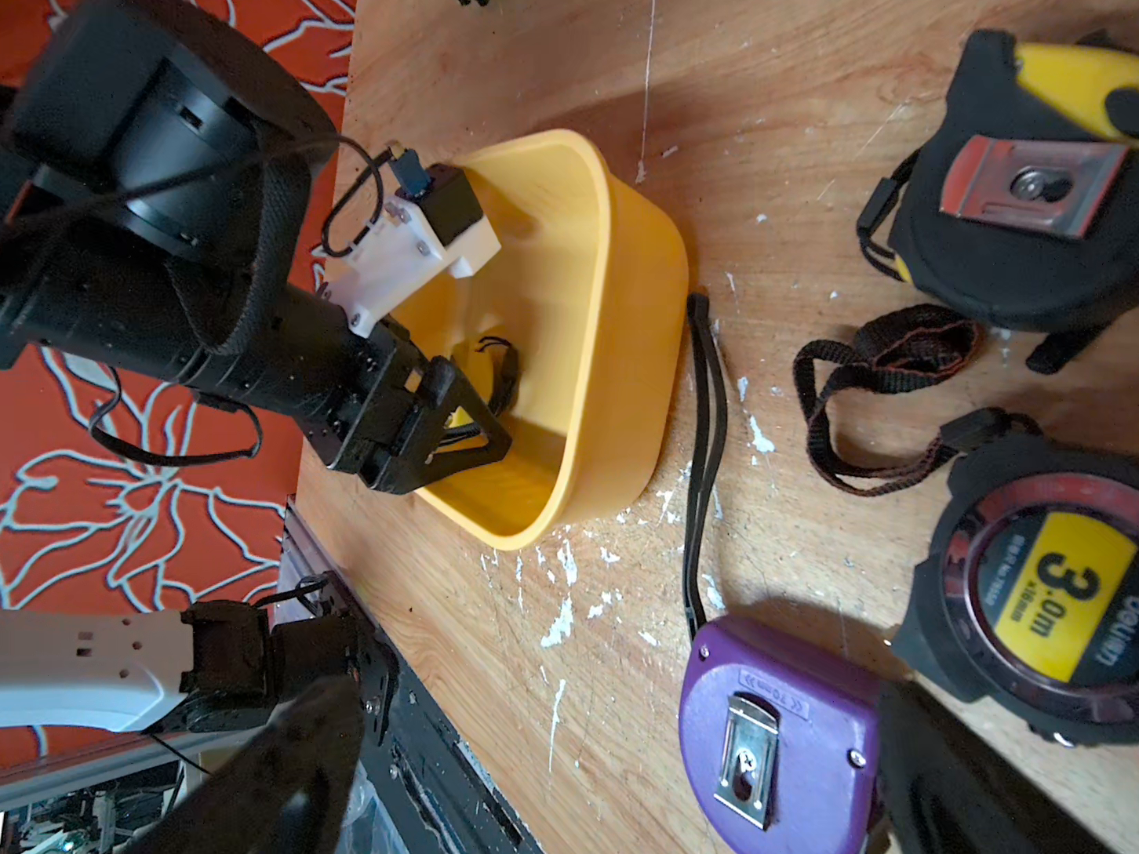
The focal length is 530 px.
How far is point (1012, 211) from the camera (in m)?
0.13
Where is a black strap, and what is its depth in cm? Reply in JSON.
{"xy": [707, 357], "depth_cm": 22.7}
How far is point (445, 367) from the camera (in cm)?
25.2
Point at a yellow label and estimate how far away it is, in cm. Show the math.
Pixel: (1078, 563)
Opposite edges: (1026, 663), (1097, 521)
Span in pixels = √((1097 − 1026)² + (663 − 521)²) = 159 px
True span ≈ 3.4 cm
Depth = focal length × true span / span in pixels = 530 × 3.4 / 159 = 11.3 cm
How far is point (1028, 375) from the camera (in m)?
0.15
